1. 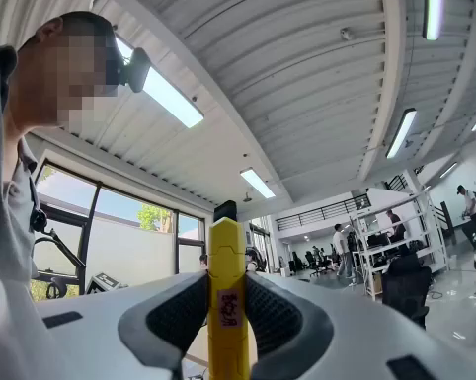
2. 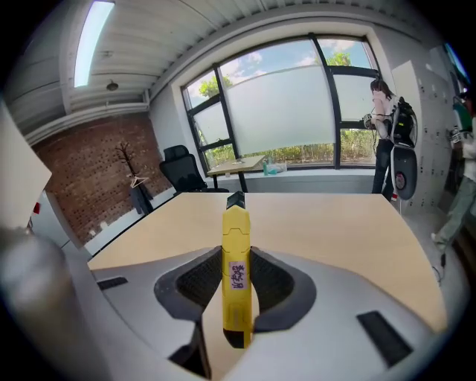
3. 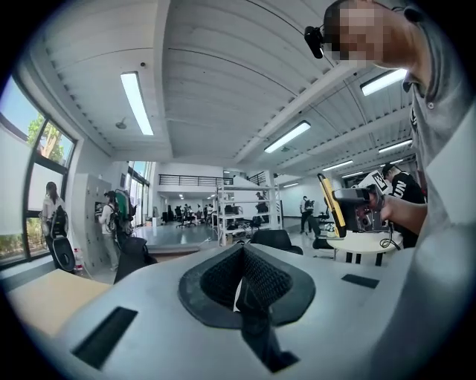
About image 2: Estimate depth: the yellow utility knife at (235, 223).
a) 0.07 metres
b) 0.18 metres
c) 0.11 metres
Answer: c
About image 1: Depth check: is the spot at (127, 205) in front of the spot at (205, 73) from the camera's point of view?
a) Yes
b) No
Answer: b
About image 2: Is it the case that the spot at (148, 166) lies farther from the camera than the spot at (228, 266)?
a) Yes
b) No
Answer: a
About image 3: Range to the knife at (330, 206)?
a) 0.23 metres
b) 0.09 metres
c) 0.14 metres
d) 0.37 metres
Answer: a
